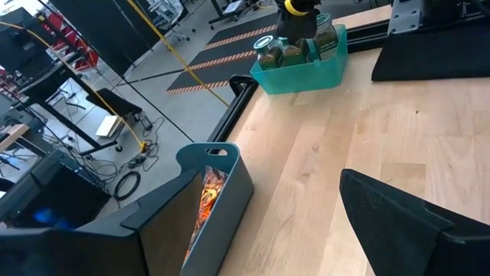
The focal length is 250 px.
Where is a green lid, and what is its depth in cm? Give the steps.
Location: (261, 44)
Edges: (256, 50), (271, 35)
Apparent span = sqrt((271 - 256)^2 + (50 - 35)^2) = 21 px
Actual span: about 4.5 cm
Distance from the camera = focal length * actual span / apparent span = 250 * 4.5 / 21 = 53.6 cm
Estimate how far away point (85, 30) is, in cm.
466.7
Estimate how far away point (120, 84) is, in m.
4.609
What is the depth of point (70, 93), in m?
3.581
